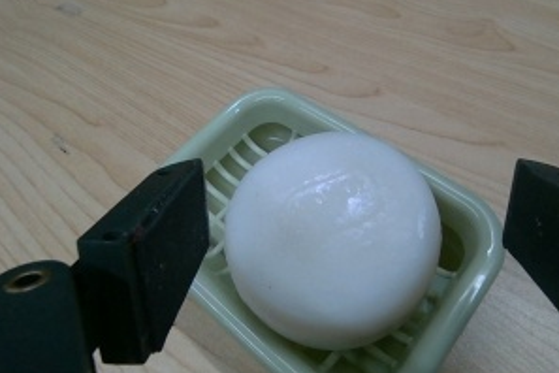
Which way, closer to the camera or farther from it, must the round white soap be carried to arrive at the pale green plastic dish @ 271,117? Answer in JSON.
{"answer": "farther"}
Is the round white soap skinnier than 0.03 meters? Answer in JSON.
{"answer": false}
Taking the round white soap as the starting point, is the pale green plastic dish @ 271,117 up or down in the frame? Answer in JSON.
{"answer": "up"}
